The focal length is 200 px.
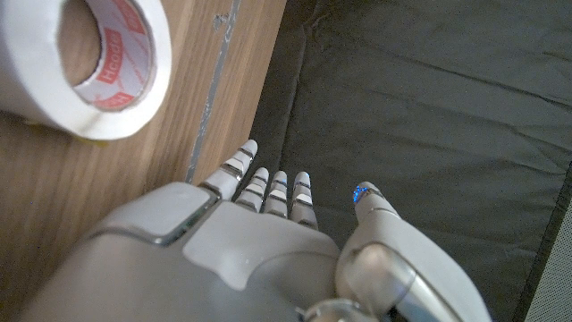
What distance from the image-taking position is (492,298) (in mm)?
541

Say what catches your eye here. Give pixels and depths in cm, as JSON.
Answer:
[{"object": "tape roll", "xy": [85, 63], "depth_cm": 9.5}]

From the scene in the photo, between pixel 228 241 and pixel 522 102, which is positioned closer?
pixel 228 241

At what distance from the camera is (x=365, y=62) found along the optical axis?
1.592ft

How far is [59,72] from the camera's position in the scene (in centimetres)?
6.2

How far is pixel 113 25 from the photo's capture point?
0.304 feet

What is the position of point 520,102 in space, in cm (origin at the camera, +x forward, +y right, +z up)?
(50.2, 58.4, 15.3)

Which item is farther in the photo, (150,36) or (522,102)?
(522,102)

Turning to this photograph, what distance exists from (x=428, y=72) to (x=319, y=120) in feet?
0.952

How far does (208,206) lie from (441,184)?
611 millimetres

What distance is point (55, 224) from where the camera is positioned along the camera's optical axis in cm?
10.2

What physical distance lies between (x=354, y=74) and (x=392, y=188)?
0.923ft

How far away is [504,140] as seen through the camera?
1.668 ft

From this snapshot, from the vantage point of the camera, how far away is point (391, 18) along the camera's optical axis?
483 millimetres

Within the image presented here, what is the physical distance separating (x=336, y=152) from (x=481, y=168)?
1.244ft

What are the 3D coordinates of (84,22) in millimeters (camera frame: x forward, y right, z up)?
(90, -93, 61)

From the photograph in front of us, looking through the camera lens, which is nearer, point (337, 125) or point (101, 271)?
point (101, 271)

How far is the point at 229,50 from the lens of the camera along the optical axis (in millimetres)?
246
